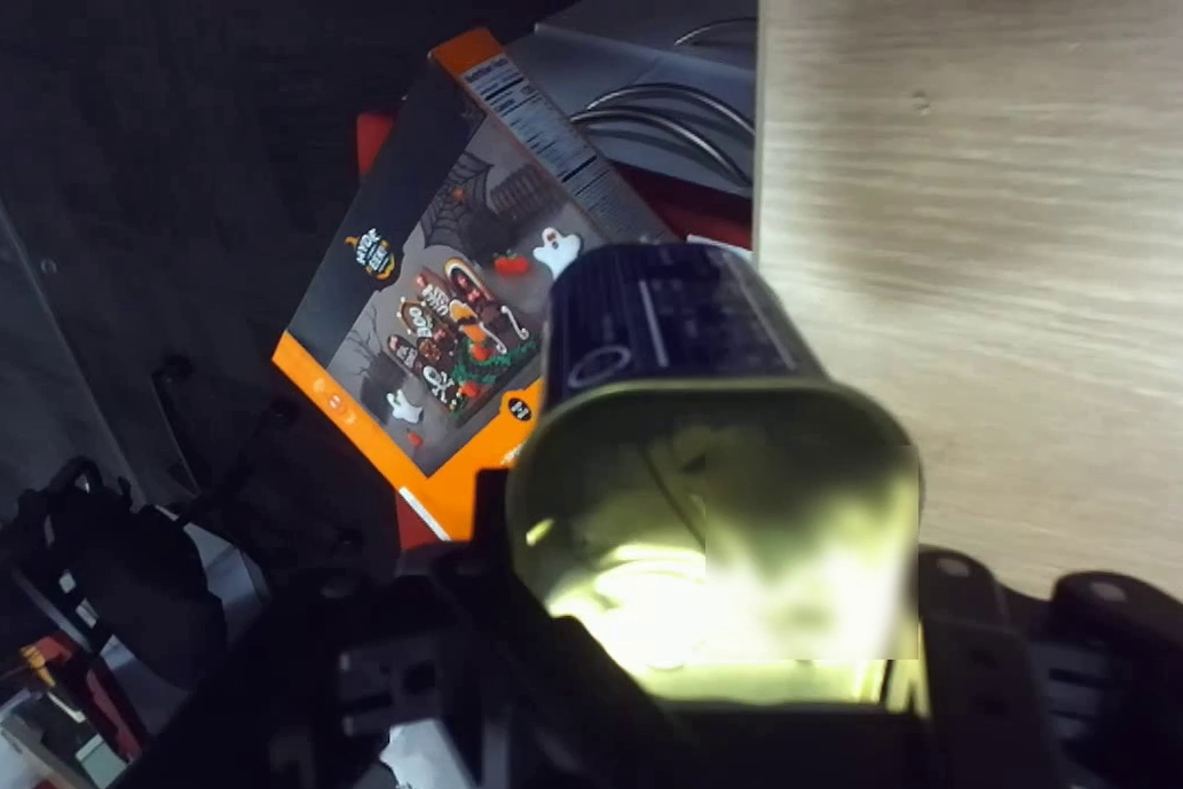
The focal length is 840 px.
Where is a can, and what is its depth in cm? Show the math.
Location: (715, 502)
Opposite edges: (530, 438), (918, 520)
Apparent size = √((918 - 530)² + (520 - 438)²) = 397 px
True size ≈ 5.7 cm
Depth = focal length × true size / apparent size = 840 × 5.7 / 397 = 12.1 cm
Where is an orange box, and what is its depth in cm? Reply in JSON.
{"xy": [495, 196], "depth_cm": 46.3}
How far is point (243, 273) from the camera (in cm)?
167.2
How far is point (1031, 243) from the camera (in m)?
0.198
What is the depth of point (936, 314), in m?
0.219
